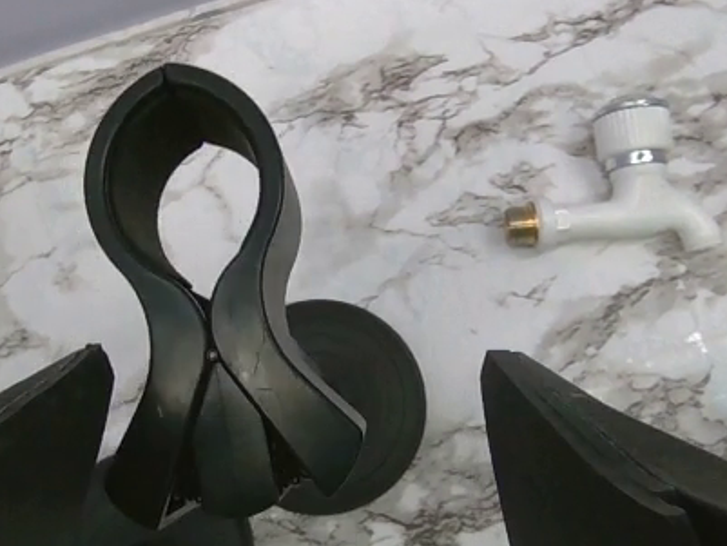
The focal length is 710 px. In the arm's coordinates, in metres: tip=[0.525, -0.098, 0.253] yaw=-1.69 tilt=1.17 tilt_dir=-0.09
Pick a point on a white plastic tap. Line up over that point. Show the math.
White plastic tap: pixel (646, 207)
Spot straight below the gripper: (300, 370)
Error right in the image ≈ 0.154 m
Error up in the image ≈ 0.114 m
Image right, in the arm's axes = (cos(yaw), sin(yaw)) = (cos(-1.69), sin(-1.69)) = (-0.119, -0.993)
Image up, in the arm's axes = (-sin(yaw), cos(yaw)) = (0.993, -0.119)
Move = error right × image right + error up × image up = 0.154 × (-0.119, -0.993) + 0.114 × (0.993, -0.119) = (0.095, -0.166) m
New position = tip + move = (0.525, -0.098) + (0.095, -0.166) = (0.620, -0.264) m
Length of the move = √(0.095² + (-0.166)²) = 0.191 m
Already lined up (within 0.02 m)? 0.191 ≥ 0.02, so no
